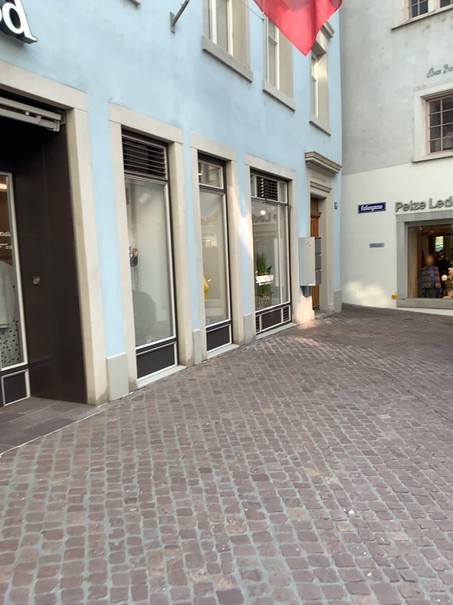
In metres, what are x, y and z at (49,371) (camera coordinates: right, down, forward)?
(-1.67, 0.66, 4.73)

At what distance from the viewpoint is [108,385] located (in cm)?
473

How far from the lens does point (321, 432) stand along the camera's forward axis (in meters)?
3.95

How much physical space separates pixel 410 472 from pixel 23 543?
236 cm

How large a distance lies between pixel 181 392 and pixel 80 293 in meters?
1.38

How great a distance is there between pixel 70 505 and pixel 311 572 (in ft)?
4.32

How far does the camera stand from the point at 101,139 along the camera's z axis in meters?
4.66

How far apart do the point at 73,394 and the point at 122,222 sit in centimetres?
170

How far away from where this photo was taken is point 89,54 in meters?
4.46

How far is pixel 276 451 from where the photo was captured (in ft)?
11.7

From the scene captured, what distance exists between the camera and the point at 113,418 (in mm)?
4180

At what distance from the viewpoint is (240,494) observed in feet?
9.55

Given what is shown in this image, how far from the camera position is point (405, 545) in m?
2.48

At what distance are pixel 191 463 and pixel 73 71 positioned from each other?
336cm

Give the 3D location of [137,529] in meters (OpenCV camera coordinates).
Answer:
(-0.45, 1.14, 2.51)

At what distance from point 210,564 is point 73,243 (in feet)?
10.1

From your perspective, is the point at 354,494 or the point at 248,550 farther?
the point at 354,494

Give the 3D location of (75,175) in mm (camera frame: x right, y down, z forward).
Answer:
(-1329, -1099, 4395)

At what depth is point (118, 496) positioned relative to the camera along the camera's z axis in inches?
112
